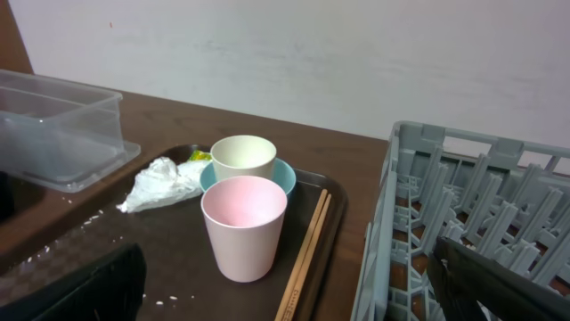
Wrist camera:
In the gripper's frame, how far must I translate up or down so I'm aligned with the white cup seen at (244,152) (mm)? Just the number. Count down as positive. 70
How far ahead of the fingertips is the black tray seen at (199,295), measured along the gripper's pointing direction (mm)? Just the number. 118
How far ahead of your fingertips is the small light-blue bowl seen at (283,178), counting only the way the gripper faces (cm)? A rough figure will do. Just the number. 26
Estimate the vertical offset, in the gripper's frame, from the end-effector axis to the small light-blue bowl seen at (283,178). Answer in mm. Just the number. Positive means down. 107
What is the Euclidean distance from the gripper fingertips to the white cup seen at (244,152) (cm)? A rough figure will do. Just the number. 27
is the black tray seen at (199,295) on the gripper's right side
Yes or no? no
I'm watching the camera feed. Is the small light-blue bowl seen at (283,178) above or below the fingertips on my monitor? above
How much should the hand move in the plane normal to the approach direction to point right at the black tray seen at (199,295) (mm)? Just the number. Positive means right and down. -78, 155
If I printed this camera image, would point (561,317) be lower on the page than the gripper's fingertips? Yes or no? yes
